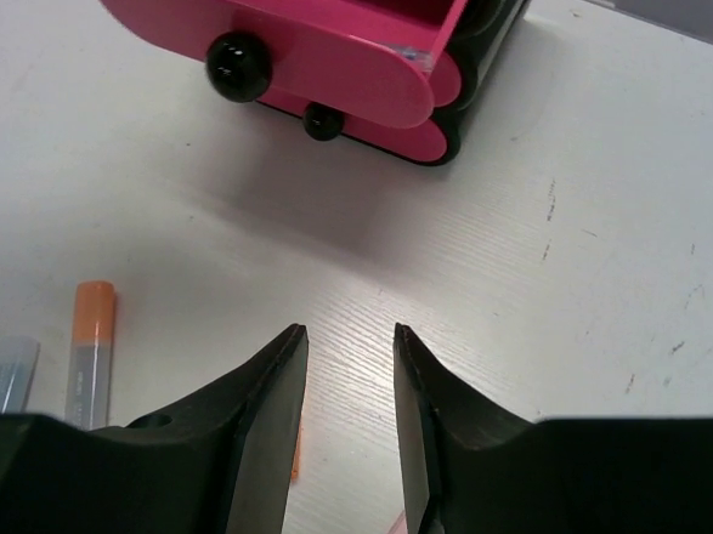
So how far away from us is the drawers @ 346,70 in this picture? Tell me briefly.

I'd say 21.5 centimetres.

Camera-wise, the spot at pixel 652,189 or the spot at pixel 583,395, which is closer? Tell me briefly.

The spot at pixel 583,395 sits closer.

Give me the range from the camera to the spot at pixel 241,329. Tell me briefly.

It's 32.5 centimetres away.

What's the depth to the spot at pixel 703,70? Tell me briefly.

The depth is 40.8 centimetres.

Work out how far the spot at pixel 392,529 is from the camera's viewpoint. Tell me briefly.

Maybe 27.3 centimetres.

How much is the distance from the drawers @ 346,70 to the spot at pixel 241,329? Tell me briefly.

That's roughly 18.6 centimetres.

